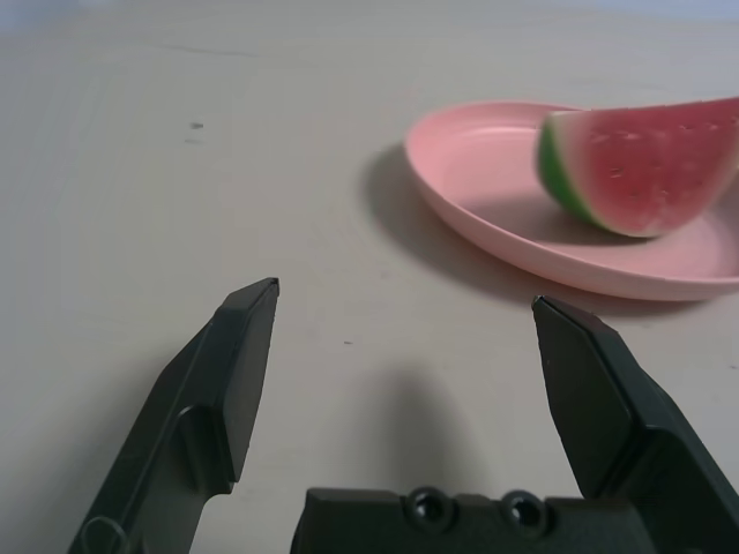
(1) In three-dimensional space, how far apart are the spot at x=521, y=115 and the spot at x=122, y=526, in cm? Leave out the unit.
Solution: 30.1
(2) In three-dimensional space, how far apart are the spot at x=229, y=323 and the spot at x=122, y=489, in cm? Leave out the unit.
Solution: 3.9
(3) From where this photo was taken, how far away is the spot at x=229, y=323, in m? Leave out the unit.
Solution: 0.096
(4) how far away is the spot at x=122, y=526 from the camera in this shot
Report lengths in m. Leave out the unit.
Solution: 0.060
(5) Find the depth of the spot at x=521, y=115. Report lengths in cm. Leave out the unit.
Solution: 29.3
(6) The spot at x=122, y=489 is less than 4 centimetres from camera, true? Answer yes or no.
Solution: no
